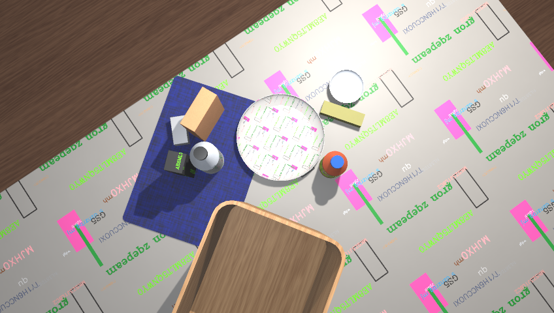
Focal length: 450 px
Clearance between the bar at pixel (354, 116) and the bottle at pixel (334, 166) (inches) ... 3.6 inches
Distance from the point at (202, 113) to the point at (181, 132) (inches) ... 5.9 inches
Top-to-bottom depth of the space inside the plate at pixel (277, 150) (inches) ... 0.8 inches
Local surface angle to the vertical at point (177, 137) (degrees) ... 90°
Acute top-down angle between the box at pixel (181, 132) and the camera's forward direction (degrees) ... 11°
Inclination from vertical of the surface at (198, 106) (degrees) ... 90°
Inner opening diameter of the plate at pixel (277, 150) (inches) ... 8.8 inches
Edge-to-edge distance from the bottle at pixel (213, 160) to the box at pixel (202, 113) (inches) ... 0.8 inches
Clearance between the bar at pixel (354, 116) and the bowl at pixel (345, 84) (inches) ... 0.4 inches
